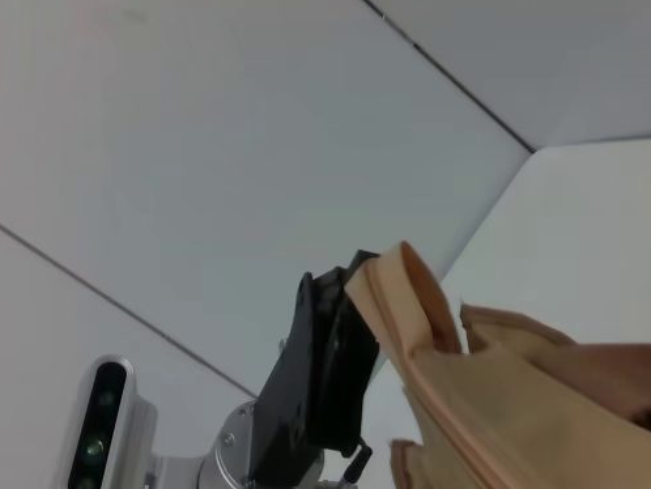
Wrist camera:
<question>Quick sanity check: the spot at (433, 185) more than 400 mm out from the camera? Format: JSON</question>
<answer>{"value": true}</answer>
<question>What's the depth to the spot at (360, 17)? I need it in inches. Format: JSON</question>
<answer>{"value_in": 32.9}</answer>
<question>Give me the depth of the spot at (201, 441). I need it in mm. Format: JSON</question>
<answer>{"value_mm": 834}</answer>
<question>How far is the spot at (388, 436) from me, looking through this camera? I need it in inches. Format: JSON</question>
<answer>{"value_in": 29.9}</answer>
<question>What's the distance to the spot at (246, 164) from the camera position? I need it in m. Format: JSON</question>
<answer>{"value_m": 0.818}</answer>
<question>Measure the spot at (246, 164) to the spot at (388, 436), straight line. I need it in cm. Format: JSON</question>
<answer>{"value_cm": 30.8}</answer>
